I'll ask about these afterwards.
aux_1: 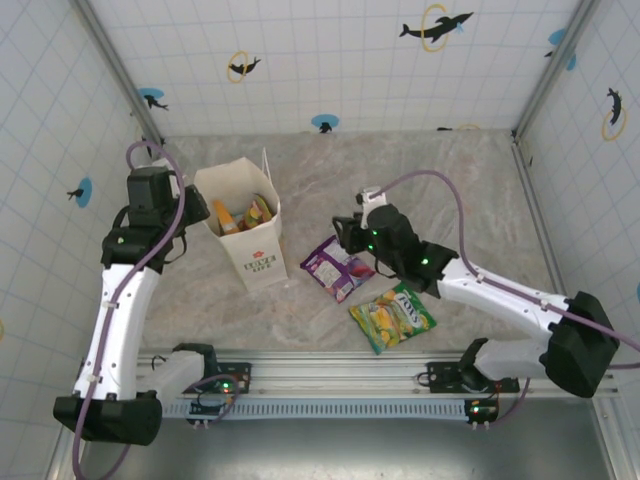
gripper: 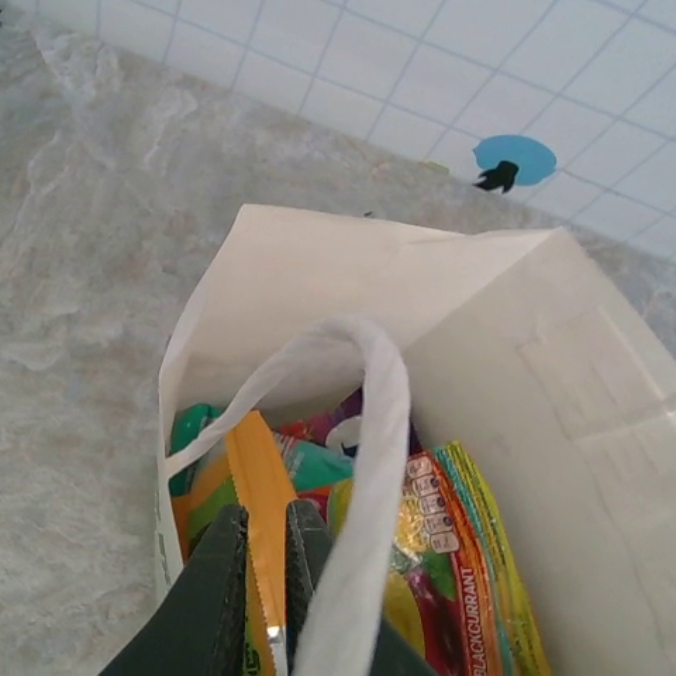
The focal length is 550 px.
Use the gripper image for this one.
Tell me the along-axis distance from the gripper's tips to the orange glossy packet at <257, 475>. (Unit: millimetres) 92 millimetres
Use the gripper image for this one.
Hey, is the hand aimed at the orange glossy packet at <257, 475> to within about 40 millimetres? No
